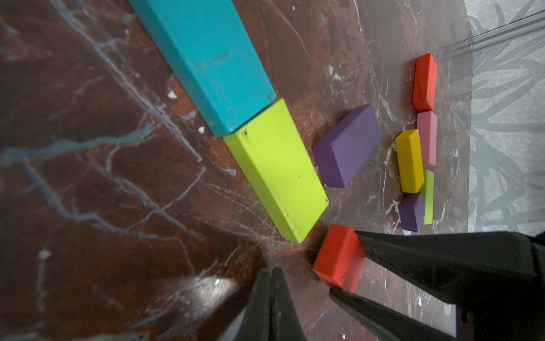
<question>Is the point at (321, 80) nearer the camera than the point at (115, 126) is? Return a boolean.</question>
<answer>False</answer>
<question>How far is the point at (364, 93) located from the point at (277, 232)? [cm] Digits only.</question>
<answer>13.3</answer>
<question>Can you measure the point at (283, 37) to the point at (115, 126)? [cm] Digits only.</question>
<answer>9.1</answer>
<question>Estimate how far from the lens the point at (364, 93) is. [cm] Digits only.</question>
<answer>16.1</answer>
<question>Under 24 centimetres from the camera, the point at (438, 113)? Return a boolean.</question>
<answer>False</answer>
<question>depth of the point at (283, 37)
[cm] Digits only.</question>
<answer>10.6</answer>
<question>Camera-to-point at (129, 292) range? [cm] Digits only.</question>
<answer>6.5</answer>
